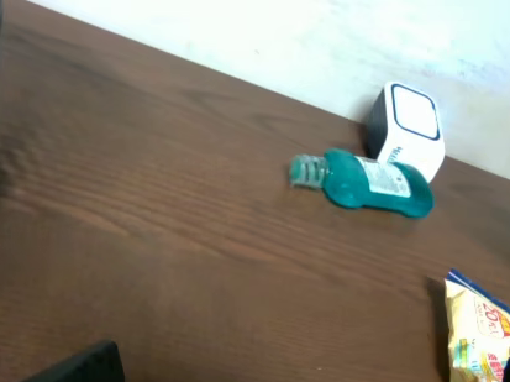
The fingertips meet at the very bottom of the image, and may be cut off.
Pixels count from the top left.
The axial distance from the jaws to the snack bag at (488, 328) is 7.1 in.
The bottle sits 13.4 in from the gripper's fingertips.
